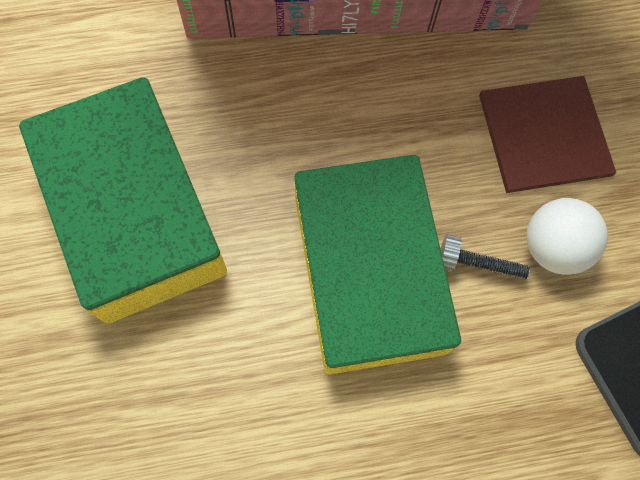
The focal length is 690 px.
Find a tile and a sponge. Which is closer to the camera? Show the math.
Tile: pixel (546, 134), depth ≈ 39.5 cm
Sponge: pixel (374, 264), depth ≈ 34.2 cm
Comparison: 34.2 < 39.5
Closer to the camera: sponge
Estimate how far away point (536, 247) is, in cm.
35.4
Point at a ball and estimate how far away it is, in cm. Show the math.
Pixel: (567, 236)
Endpoints: (539, 263), (594, 208)
Apparent span = sqrt((594 - 539)^2 + (263 - 208)^2) = 78 px
Real span ≈ 3.8 cm
Distance = focal length * real span / apparent span = 690 * 3.8 / 78 = 33.6 cm
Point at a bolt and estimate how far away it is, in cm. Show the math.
Pixel: (478, 259)
Endpoints: (441, 251), (529, 273)
Apparent span = sqrt((529 - 441)^2 + (273 - 251)^2) = 91 px
Real span ≈ 4.8 cm
Distance = focal length * real span / apparent span = 690 * 4.8 / 91 = 36.4 cm
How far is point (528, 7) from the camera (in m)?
0.401
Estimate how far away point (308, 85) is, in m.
0.407
